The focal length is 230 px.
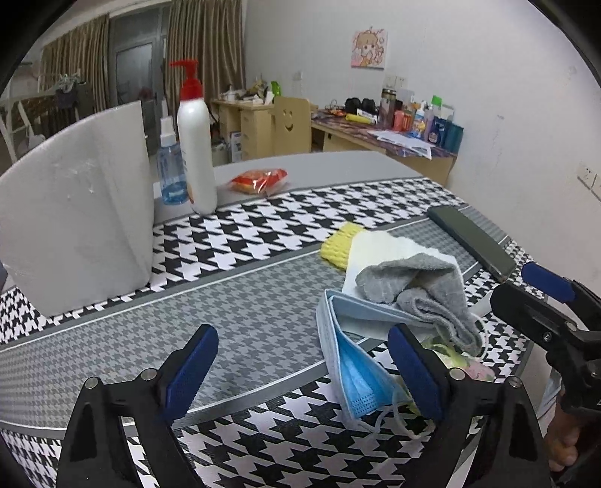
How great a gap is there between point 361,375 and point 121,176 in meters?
0.23

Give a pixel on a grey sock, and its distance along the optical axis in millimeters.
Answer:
(421, 289), 154 millimeters

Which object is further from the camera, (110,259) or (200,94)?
(200,94)

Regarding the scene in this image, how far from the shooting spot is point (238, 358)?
0.15 meters

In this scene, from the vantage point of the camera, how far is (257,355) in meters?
0.15

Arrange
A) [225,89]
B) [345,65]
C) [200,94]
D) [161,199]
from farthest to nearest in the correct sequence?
[225,89] > [345,65] > [161,199] > [200,94]

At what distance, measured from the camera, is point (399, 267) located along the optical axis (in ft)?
0.53

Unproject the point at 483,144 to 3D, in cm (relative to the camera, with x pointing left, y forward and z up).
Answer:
(-82.6, 71.0, 53.5)

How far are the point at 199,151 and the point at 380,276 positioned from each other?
22.5 centimetres

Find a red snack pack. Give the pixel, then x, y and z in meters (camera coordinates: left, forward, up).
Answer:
[259,180], at (0.060, 0.308, 0.113)

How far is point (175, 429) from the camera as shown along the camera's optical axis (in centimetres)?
10.3

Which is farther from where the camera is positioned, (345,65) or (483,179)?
(345,65)

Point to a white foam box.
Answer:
[75, 218]

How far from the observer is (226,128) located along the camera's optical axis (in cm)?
215.2

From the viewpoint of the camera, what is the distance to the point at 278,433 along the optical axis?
113 millimetres

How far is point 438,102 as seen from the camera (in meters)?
0.79

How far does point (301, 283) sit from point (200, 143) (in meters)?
0.19

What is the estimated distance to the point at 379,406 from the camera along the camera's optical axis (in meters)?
0.13

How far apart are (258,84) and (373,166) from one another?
2.57 meters

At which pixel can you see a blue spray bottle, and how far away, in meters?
(171, 173), 0.267 meters

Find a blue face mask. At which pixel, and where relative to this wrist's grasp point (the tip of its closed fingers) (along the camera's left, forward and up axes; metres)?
(353, 375), offset (-0.033, 0.004, -0.039)

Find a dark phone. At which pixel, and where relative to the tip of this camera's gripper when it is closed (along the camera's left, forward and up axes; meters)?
[473, 240], offset (-0.243, 0.131, 0.064)

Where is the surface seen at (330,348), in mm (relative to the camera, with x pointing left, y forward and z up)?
(-16, 124, -49)
